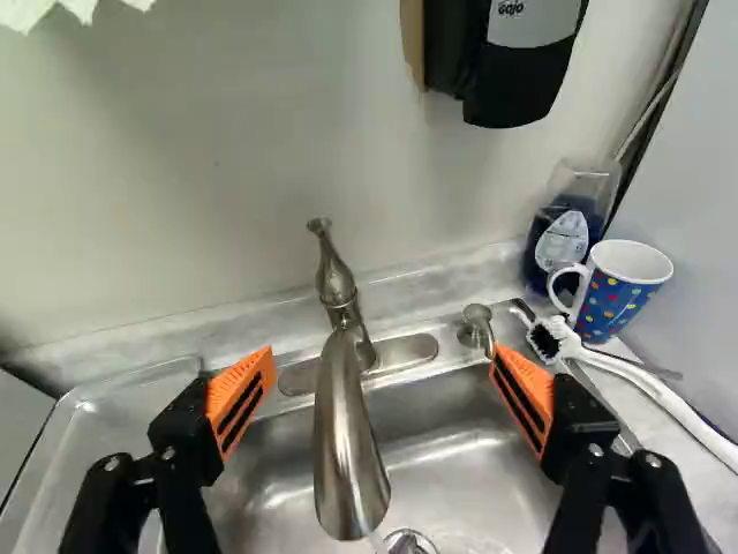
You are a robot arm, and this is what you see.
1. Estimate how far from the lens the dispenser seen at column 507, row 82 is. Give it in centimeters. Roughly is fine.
Around 23 cm
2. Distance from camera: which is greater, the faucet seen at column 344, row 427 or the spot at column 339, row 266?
The spot at column 339, row 266
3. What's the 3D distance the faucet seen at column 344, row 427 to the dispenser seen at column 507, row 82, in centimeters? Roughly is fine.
Around 30 cm
